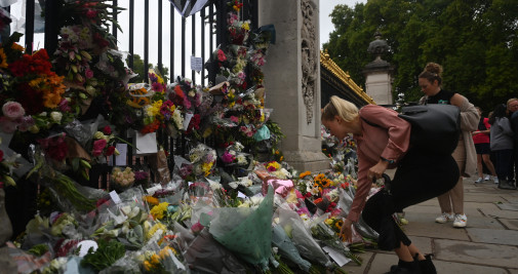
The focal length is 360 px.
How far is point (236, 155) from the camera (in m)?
4.258
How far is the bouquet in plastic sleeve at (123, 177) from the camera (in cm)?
281.2
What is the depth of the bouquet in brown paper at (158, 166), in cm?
325.0
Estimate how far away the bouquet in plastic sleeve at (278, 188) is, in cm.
362.5
